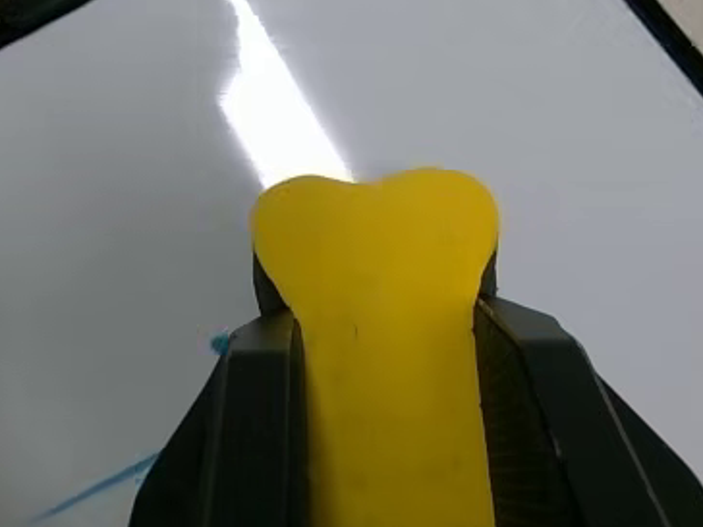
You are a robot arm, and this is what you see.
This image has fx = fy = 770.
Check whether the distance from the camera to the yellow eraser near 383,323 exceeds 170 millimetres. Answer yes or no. No
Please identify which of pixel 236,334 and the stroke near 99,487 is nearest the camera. That would be pixel 236,334.
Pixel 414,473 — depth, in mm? It's roughly 87 millimetres from the lens.
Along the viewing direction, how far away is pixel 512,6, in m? About 0.140 metres from the camera.
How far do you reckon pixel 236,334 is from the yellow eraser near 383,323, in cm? Somewhere around 1.9 centimetres.
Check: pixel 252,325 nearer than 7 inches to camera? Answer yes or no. Yes
